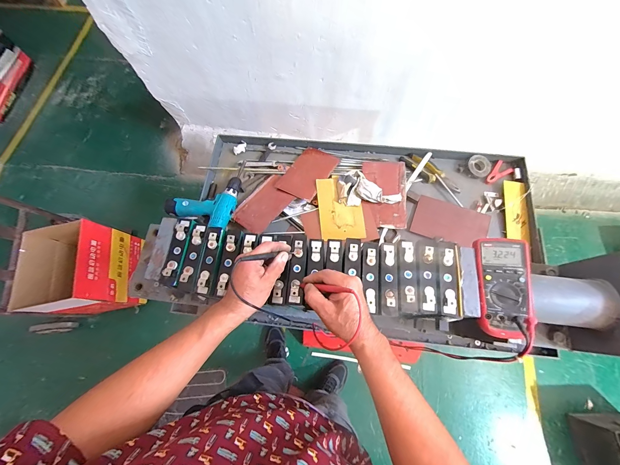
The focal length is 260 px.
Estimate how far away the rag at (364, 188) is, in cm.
81.2
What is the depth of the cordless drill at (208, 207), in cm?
83.4
